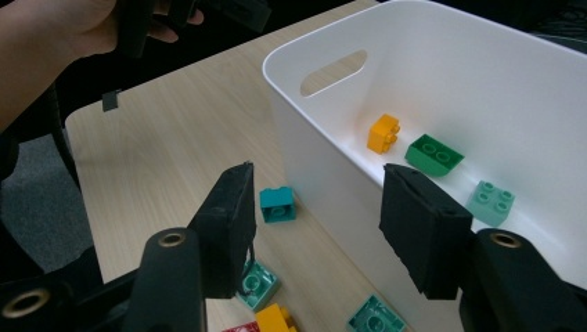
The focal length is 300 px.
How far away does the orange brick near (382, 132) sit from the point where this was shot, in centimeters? 32.4 cm
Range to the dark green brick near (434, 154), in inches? 12.4 in
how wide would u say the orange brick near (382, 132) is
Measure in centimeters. 3.4 cm
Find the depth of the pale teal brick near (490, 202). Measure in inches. 10.8 in
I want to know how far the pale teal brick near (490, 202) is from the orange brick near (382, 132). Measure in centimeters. 12.1 cm
